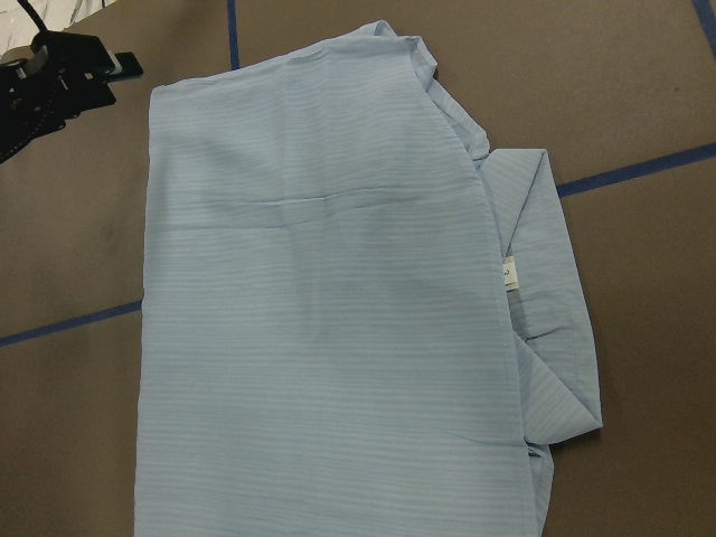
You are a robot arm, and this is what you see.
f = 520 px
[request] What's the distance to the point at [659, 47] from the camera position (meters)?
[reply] 0.380 m
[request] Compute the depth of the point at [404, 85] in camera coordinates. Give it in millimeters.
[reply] 456 mm
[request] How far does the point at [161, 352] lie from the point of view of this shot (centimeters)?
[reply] 48.6 cm
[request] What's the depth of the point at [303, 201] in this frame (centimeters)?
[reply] 46.7 cm
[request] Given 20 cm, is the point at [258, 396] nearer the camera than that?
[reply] No
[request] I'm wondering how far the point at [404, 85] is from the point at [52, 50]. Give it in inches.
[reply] 10.8 in
